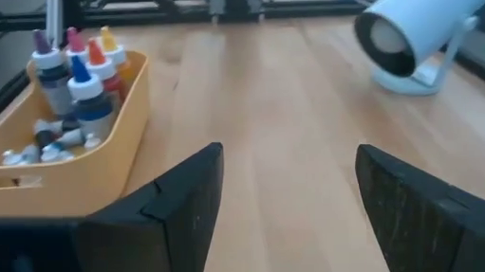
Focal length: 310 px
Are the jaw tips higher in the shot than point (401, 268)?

Yes.

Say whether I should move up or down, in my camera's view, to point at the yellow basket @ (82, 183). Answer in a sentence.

Going by the hand-eye camera, the hand must shift toward the yellow basket down.

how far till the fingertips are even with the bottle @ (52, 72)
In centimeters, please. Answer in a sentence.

In the gripper's forward direction, the gap from the tips to the bottle @ (52, 72) measures 23.2 cm.

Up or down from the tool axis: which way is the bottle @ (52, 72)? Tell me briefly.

You'd move down.

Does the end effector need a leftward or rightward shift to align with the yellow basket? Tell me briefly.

The yellow basket lies to the gripper's left.

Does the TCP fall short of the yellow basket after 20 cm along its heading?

no

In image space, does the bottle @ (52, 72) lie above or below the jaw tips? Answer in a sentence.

The bottle @ (52, 72) appears above the jaw tips in the shot.

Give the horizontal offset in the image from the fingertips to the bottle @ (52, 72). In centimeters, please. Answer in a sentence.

The TCP must translate sideways to align with the bottle @ (52, 72), by 23.9 cm left.

